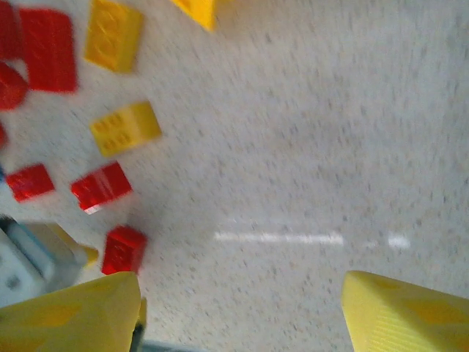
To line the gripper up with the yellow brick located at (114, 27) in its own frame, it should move 0.091 m to the left and 0.080 m up.
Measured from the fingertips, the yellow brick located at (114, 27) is 0.206 m away.
